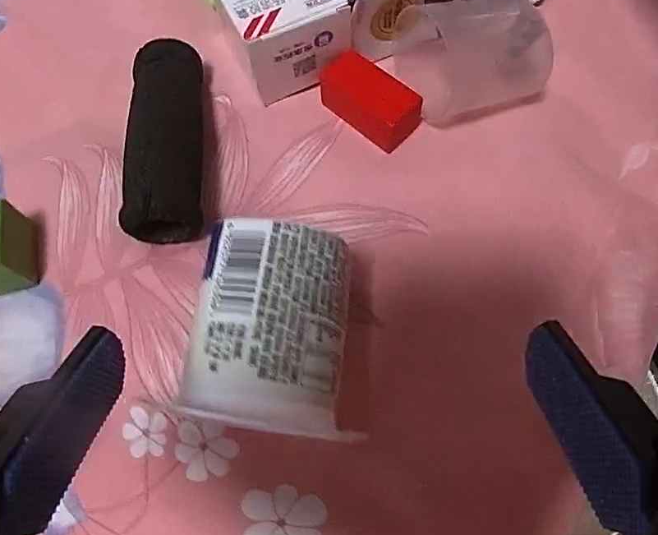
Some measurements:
**What's the z-distance of pixel (287,182) from the camera?
Options: 8.5 cm | 30.4 cm | 13.0 cm | 19.9 cm**
19.9 cm

**What's the z-distance of pixel (586,202) from the camera?
Options: 19.5 cm | 10.4 cm**
19.5 cm

**What's the z-distance of pixel (193,445) from the camera?
Options: 10.0 cm | 17.1 cm**
17.1 cm

**What's the z-distance of pixel (248,394) from the camera?
Options: 7.6 cm | 2.7 cm | 4.6 cm | 12.8 cm**
12.8 cm

**What's the z-distance of pixel (534,491) from the camera?
Options: 25.6 cm | 17.1 cm | 38.2 cm | 57.1 cm**
17.1 cm

**What's the z-distance of pixel (95,5) from the camera?
Options: 22.9 cm | 33.3 cm | 48.5 cm**
22.9 cm

**How far from the camera would you say pixel (563,472) is?
Options: 17.4 cm | 69.1 cm | 34.7 cm**
17.4 cm

